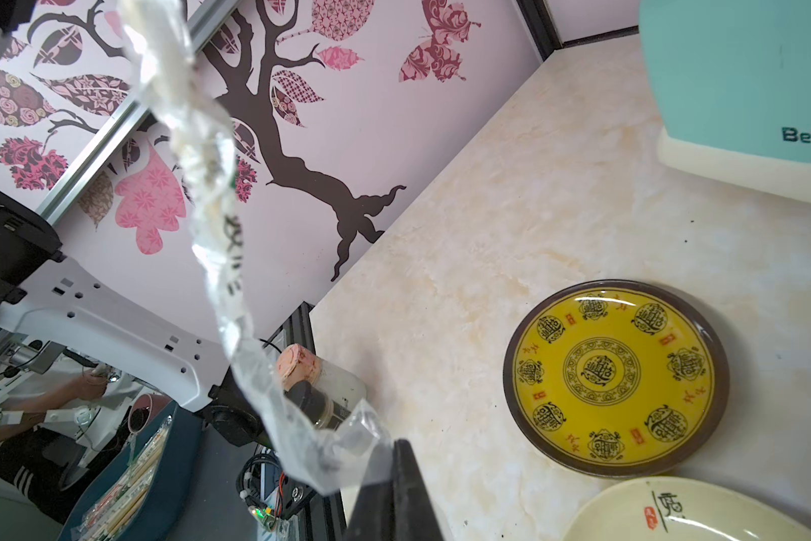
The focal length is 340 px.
Prompt: Given the wrist camera frame, should the end effector be moved up or down to point directly at the cream plate near (667, 529)?
Response: Down

Prompt: Quick one: lateral offset from the jaws to the cream plate near (667, 529)? No need to be exact. Say it as you would aloud.
Response: Right sixteen centimetres

Prompt: In the direction the gripper is pointing, how far off is the cream plate near (667, 529)? No need to be exact. Say it as you would aloud.
Response: Five centimetres

Prompt: Along the tool's pointing axis, how far past the tip is the yellow plate near (617, 372)? No need to be exact. Say it as you would aloud.
Response: Fourteen centimetres

Prompt: Align with the yellow plate near (617, 372): left or right?
Response: Right

